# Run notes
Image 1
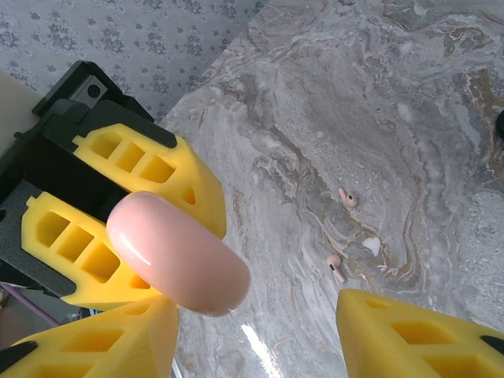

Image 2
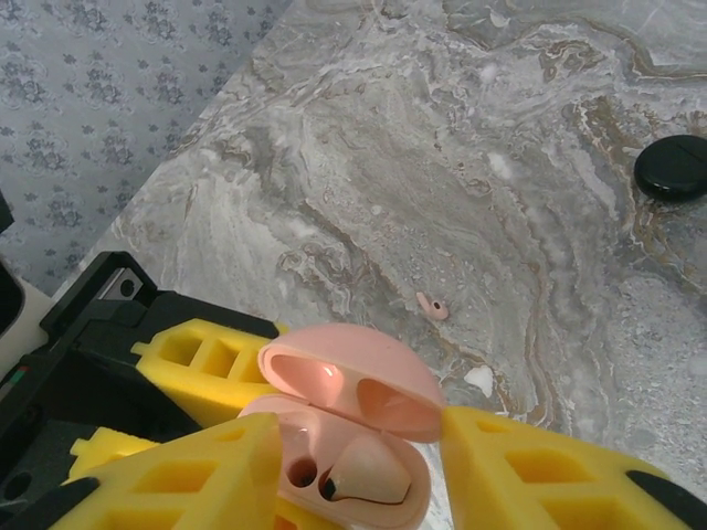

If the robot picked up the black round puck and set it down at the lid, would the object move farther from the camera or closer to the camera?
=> Closer.
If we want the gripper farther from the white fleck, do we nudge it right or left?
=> Left.
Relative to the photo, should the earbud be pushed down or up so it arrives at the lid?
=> Up.
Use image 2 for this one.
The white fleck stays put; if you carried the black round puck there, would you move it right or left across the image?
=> Left.
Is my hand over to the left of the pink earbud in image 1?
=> Yes.
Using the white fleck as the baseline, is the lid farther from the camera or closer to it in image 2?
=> Closer.
